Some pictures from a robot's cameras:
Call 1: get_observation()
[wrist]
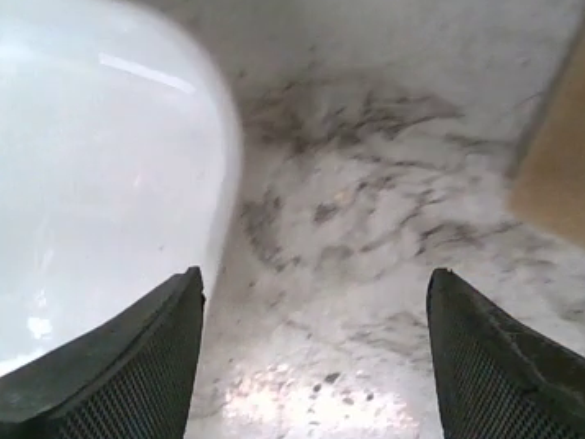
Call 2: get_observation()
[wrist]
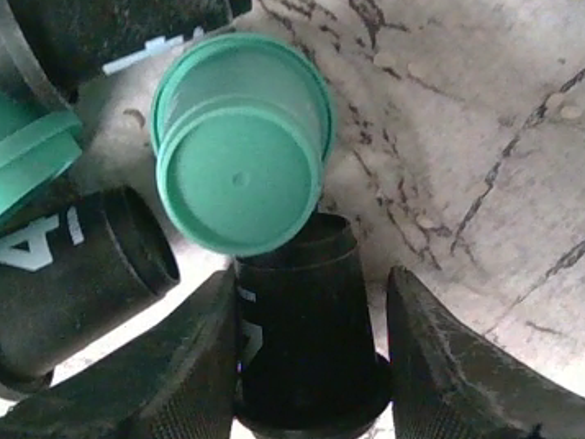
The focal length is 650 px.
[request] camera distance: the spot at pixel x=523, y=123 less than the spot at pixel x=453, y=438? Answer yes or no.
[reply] no
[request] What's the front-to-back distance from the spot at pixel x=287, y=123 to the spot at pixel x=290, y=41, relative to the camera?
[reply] approx. 3.5 cm
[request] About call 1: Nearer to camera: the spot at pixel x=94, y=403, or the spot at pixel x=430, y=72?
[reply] the spot at pixel x=94, y=403
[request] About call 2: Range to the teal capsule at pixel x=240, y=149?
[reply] approx. 9.6 cm
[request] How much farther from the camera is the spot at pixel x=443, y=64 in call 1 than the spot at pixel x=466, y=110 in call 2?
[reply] 11.7 cm
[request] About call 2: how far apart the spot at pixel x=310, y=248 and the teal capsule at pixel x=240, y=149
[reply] approx. 3.6 cm
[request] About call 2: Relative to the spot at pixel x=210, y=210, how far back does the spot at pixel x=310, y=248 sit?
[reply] approx. 2.5 cm
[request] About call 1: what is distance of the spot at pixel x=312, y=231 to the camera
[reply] approx. 26.7 cm
